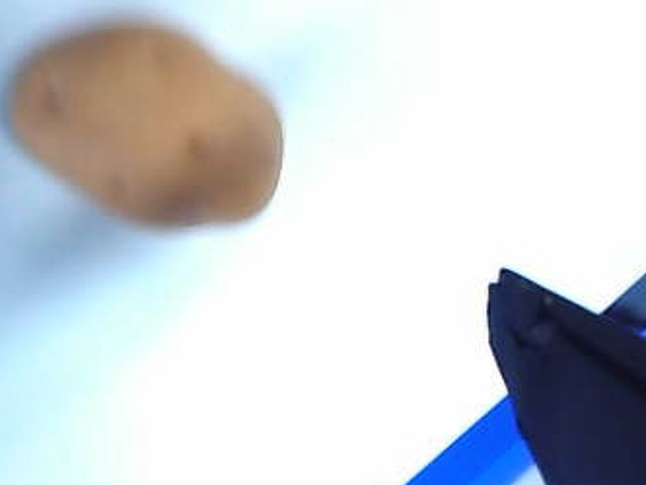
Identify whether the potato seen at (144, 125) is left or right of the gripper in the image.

Going by the photo, left.

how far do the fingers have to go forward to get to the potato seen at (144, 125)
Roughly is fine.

13 cm along the approach axis.

